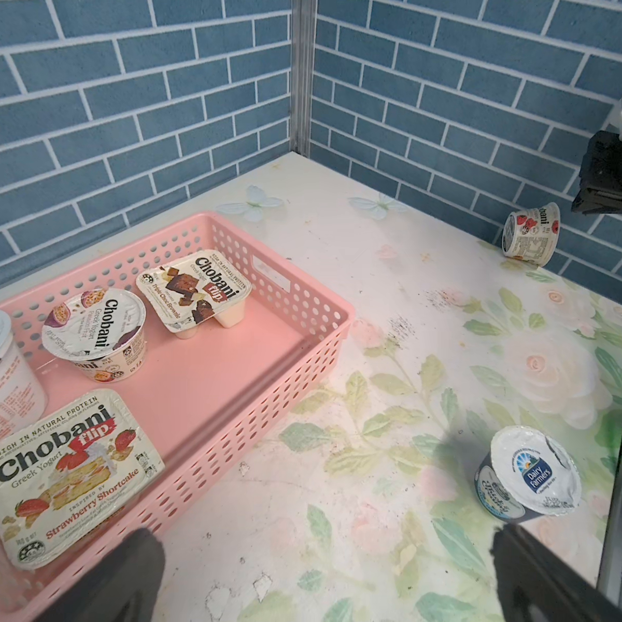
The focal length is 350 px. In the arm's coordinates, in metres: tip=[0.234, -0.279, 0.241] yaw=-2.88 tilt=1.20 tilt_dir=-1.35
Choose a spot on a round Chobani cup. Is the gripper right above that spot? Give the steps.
Round Chobani cup: pixel (93, 329)
Going straight down, the gripper lands at: (295, 619)
Gap right in the picture: about -0.216 m
Gap up in the picture: about 0.212 m
Picture right, in the arm's axes = (cos(yaw), sin(yaw)) = (cos(-2.88), sin(-2.88)) = (-0.966, -0.259)
Picture up, in the arm's axes = (-sin(yaw), cos(yaw)) = (0.259, -0.966)
Move = gap right * picture right + gap up * picture up = -0.216 * (-0.966, -0.259) + 0.212 * (0.259, -0.966) = (0.264, -0.149) m
Goal = tip + move = (0.234, -0.279) + (0.264, -0.149) = (0.498, -0.428) m
Length of the move = sqrt(0.264^2 + (-0.149)^2) = 0.303 m
Lined up (within 0.02 m)? 0.303 >= 0.02, so no
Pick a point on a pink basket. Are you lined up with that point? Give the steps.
Pink basket: pixel (214, 387)
Going straight down, the gripper lands at: (295, 619)
Gap right in the picture: about -0.099 m
Gap up in the picture: about 0.188 m
Picture right, in the arm's axes = (cos(yaw), sin(yaw)) = (cos(-2.88), sin(-2.88)) = (-0.966, -0.259)
Picture up, in the arm's axes = (-sin(yaw), cos(yaw)) = (0.259, -0.966)
Move = gap right * picture right + gap up * picture up = -0.099 * (-0.966, -0.259) + 0.188 * (0.259, -0.966) = (0.144, -0.156) m
Goal = tip + move = (0.234, -0.279) + (0.144, -0.156) = (0.378, -0.435) m
Length of the move = sqrt(0.144^2 + (-0.156)^2) = 0.212 m
Lined up (within 0.02 m)? 0.212 >= 0.02, so no
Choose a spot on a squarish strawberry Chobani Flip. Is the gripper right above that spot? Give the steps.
Squarish strawberry Chobani Flip: pixel (58, 476)
Going straight down, the gripper lands at: (295, 619)
Gap right in the picture: about -0.193 m
Gap up in the picture: about 0.081 m
Picture right, in the arm's axes = (cos(yaw), sin(yaw)) = (cos(-2.88), sin(-2.88)) = (-0.966, -0.259)
Picture up, in the arm's axes = (-sin(yaw), cos(yaw)) = (0.259, -0.966)
Move = gap right * picture right + gap up * picture up = -0.193 * (-0.966, -0.259) + 0.081 * (0.259, -0.966) = (0.207, -0.028) m
Goal = tip + move = (0.234, -0.279) + (0.207, -0.028) = (0.441, -0.307) m
Length of the move = sqrt(0.207^2 + (-0.028)^2) = 0.209 m
Lined up (within 0.02 m)? 0.209 >= 0.02, so no
